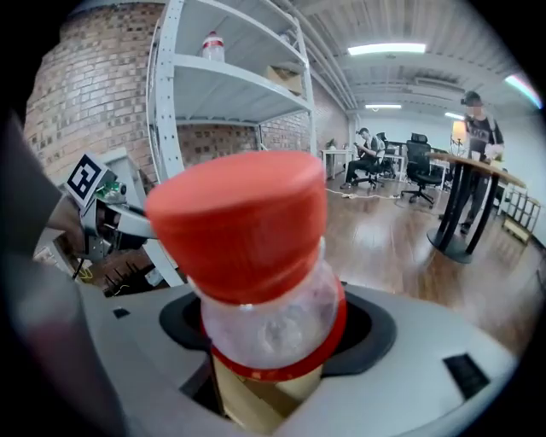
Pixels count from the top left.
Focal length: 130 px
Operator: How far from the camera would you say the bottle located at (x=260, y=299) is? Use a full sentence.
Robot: Measured from the camera, the bottle located at (x=260, y=299) is 0.2 ft away.
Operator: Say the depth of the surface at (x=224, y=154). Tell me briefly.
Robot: The camera depth at the surface at (x=224, y=154) is 3.4 ft.
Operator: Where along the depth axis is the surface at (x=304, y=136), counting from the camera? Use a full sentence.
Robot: Looking through the camera, the surface at (x=304, y=136) is about 6.7 ft away.
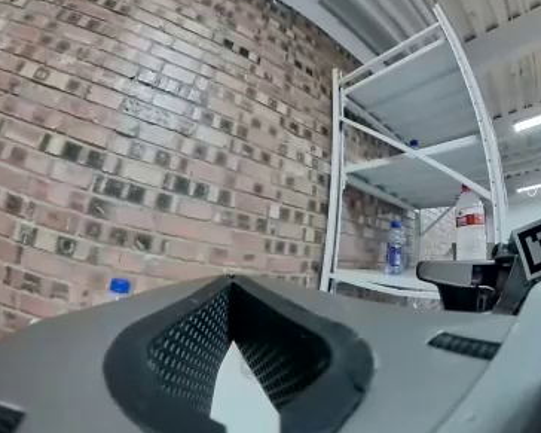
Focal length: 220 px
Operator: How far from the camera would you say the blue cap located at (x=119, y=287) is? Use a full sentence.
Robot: Measured from the camera, the blue cap located at (x=119, y=287) is 1.0 ft away.
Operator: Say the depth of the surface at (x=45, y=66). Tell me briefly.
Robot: The camera depth at the surface at (x=45, y=66) is 1.2 ft.
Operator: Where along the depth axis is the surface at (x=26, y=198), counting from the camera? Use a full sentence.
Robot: Looking through the camera, the surface at (x=26, y=198) is about 1.2 ft away.
